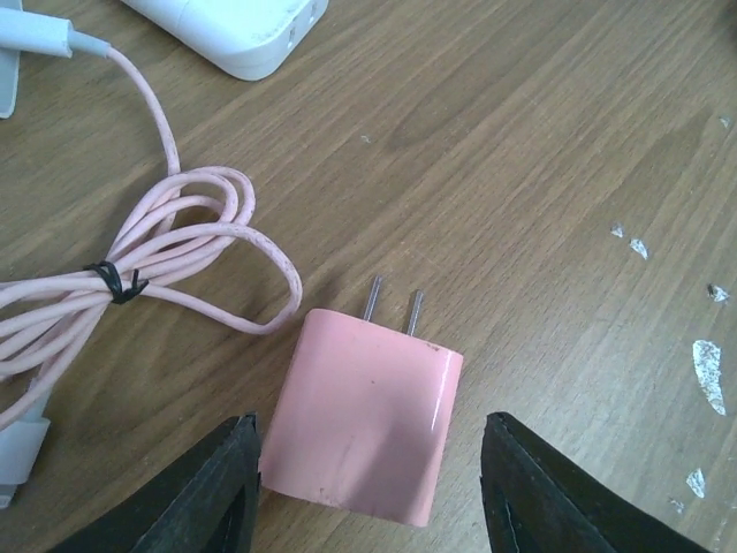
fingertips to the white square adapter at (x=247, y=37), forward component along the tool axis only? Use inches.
3 in
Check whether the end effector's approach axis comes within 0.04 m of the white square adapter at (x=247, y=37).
No
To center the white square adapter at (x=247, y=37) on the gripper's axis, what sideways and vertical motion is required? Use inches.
1 in to the left, 3 in up
